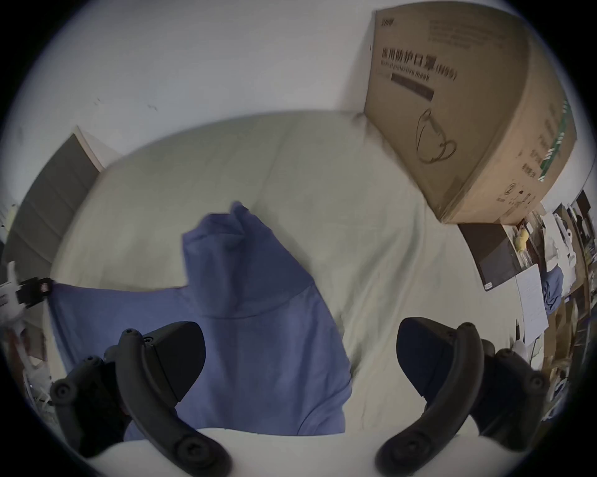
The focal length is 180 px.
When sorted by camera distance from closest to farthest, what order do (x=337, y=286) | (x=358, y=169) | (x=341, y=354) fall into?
(x=341, y=354), (x=337, y=286), (x=358, y=169)

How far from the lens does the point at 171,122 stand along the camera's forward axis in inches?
21.67

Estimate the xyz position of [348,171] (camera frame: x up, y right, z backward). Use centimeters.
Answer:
(15.2, 11.3, -36.8)

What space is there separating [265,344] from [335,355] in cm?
8.9

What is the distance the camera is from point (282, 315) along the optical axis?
20.9 centimetres

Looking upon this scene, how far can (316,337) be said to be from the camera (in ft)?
0.654

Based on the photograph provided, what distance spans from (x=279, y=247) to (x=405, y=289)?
202 mm

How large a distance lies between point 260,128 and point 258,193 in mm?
319

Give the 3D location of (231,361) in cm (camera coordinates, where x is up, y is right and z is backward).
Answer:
(-15.8, -8.5, -18.2)

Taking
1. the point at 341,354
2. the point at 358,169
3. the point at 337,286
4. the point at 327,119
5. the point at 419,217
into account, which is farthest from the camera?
the point at 327,119

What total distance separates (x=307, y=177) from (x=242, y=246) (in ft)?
0.651

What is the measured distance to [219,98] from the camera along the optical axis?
1.707 feet

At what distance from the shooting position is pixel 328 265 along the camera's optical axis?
10.03 inches

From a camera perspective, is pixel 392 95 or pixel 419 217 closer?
pixel 419 217

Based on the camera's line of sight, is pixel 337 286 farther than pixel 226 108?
No

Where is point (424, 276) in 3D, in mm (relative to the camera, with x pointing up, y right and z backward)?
(-62, 208, -239)

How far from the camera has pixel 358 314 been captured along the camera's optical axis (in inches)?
8.51

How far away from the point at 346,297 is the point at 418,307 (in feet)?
0.392

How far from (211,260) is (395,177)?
418mm

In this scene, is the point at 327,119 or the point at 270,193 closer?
the point at 270,193

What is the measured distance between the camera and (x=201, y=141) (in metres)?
0.490

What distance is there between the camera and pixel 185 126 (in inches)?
23.12

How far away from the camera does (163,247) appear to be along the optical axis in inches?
10.78
